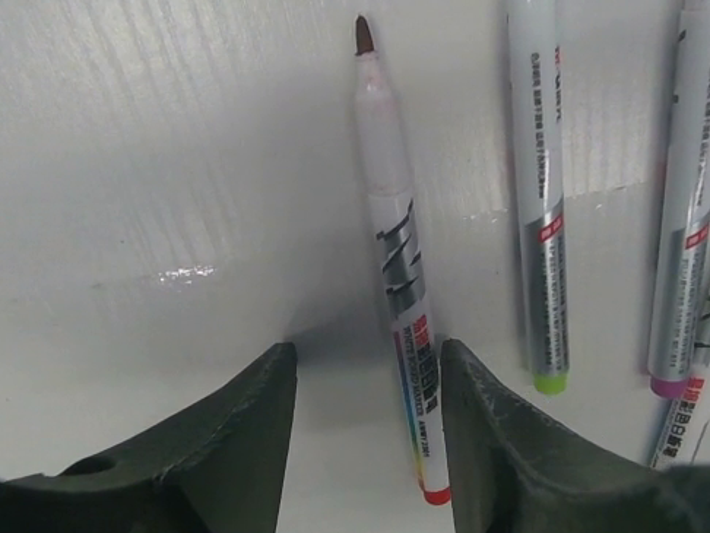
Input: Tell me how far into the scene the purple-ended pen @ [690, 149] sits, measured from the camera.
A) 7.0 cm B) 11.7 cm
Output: B
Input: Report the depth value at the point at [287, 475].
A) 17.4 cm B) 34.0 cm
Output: A
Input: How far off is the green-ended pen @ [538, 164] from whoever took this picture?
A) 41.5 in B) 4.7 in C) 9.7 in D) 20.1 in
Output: B
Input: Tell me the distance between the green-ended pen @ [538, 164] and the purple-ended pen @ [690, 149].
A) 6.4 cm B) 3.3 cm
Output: B
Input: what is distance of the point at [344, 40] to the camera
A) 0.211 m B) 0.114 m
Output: B
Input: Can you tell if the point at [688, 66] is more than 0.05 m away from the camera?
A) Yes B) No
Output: A
